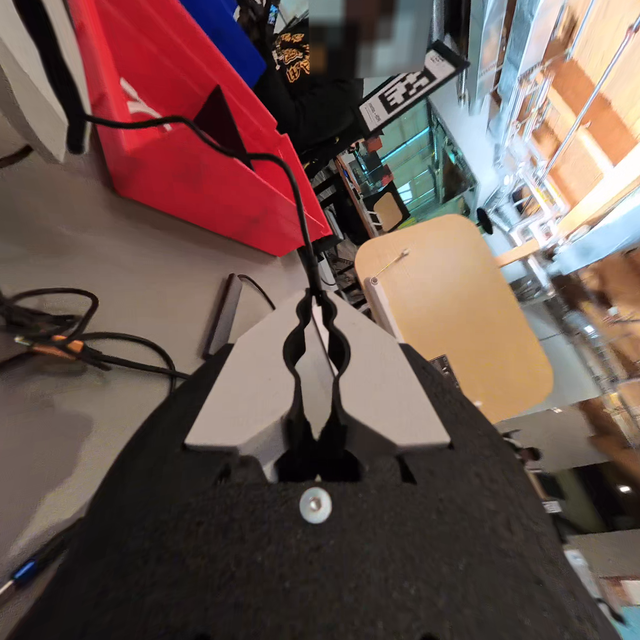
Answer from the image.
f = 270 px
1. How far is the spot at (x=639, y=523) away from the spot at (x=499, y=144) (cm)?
Approximately 697.4 cm.
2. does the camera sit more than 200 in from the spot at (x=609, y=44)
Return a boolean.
False
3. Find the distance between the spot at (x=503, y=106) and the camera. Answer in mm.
Approximately 3760 mm.
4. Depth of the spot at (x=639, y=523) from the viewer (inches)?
Approximately 186.7 in.
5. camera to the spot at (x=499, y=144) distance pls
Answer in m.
Approximately 4.237 m.
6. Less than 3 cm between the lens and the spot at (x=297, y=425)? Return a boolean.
False
